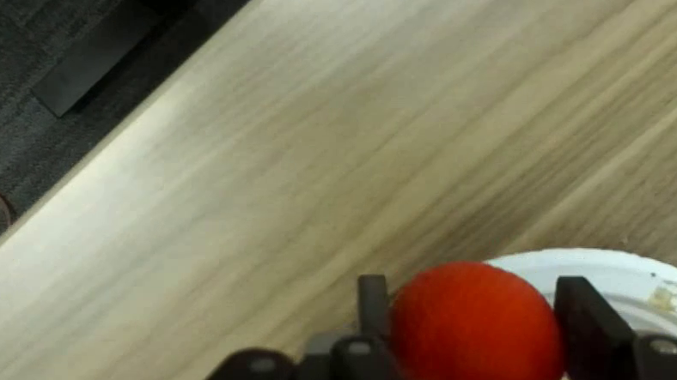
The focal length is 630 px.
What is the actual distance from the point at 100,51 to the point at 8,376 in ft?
3.429

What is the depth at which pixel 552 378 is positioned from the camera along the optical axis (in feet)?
0.488

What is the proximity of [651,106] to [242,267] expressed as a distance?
15.8 cm

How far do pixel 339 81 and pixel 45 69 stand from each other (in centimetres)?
117.4

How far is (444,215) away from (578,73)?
0.069 metres

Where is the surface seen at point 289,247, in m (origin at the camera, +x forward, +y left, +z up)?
(0.225, 0.017, -0.021)

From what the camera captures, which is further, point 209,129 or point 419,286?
point 209,129

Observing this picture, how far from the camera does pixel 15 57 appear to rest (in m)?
1.229

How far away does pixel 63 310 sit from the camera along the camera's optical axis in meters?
0.223

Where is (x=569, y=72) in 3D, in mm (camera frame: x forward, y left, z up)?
(222, -81, 41)

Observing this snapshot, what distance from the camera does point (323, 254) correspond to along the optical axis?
0.226 m

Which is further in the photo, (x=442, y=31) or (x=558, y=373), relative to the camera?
(x=442, y=31)

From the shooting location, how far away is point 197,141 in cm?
21.8

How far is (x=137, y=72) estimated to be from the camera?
1242mm

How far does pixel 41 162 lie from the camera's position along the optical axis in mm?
1259

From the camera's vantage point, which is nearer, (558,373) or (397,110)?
(558,373)

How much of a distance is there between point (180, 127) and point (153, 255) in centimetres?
4.6

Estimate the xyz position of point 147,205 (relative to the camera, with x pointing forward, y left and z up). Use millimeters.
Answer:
(220, 66, -6)

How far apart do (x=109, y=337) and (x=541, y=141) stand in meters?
0.170

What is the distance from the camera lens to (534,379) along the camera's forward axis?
145 millimetres

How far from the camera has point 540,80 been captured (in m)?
0.222
